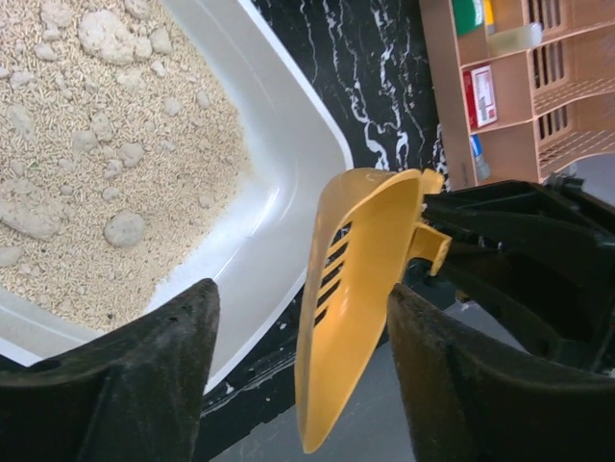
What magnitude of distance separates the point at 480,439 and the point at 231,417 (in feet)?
1.33

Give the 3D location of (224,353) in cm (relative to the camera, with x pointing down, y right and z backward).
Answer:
(9.9, -6.7, -33.6)

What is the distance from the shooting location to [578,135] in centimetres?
66.5

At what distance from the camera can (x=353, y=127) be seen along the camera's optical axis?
464 mm

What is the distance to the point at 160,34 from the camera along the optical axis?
0.33 meters

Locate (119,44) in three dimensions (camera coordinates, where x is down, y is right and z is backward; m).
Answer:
(-0.140, -0.141, -0.311)

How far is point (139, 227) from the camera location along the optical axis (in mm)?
335

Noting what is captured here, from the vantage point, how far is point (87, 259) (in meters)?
0.32

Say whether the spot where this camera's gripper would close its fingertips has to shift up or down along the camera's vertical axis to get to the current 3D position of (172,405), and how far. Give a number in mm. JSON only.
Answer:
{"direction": "down", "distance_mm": 23}

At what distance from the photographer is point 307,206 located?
40.2 cm

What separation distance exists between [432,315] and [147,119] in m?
0.30

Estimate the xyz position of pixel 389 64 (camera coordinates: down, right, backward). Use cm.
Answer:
(-19.2, 9.5, -48.1)

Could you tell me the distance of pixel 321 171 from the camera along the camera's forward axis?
38.7cm

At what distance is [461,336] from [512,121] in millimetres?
502

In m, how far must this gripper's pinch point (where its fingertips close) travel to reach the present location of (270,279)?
0.23

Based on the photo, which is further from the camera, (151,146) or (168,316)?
(151,146)

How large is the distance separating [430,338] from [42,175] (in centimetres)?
30.0

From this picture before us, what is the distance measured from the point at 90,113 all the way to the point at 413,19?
0.38 metres

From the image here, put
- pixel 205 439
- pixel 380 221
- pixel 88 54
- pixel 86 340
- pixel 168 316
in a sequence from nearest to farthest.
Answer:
pixel 168 316, pixel 380 221, pixel 88 54, pixel 86 340, pixel 205 439

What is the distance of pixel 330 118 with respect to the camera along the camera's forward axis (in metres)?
0.35

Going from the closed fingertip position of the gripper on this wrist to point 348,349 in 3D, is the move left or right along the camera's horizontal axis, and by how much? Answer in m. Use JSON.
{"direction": "right", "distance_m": 0.023}

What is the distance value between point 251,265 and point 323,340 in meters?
0.21

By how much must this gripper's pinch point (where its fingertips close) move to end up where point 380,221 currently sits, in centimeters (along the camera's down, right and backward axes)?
(-2.4, 3.8, -5.8)

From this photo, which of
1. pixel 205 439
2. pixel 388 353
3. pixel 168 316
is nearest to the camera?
pixel 168 316

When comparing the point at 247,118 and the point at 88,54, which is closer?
the point at 88,54

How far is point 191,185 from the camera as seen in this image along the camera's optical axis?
1.203 feet

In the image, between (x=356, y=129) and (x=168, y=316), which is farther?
(x=356, y=129)
